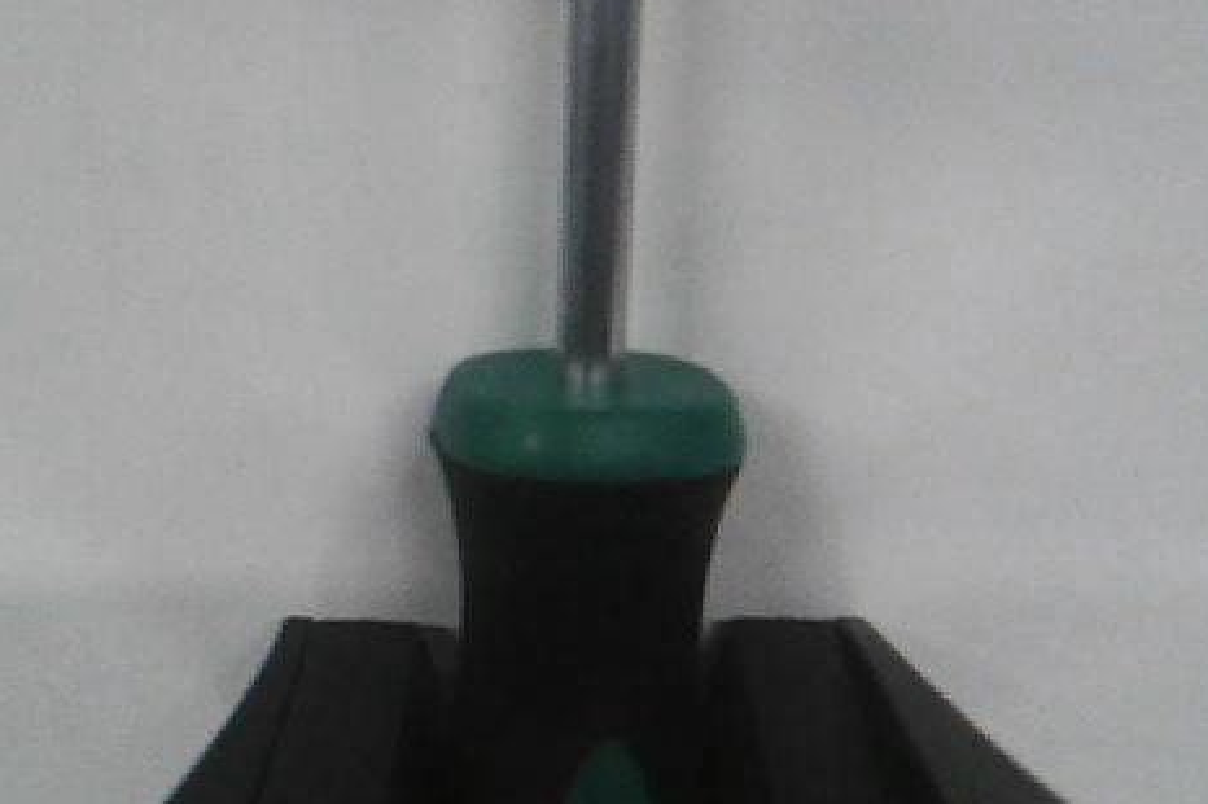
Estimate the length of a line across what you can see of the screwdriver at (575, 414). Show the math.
Real size ≈ 2.3 cm
Edges: (433, 418), (736, 411)
Size in pixels = √((736 - 433)² + (418 - 411)²) = 303 px
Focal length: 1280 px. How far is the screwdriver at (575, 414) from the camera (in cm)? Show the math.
Depth = focal length · real size / size in pixels = 1280 · 2.3 / 303 = 9.7 cm
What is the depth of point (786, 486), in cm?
13.1
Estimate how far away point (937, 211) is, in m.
0.124
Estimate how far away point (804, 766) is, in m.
0.091
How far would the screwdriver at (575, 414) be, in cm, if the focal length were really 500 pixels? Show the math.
Depth = focal length · real size / size in pixels = 500 · 2.3 / 303 = 3.8 cm
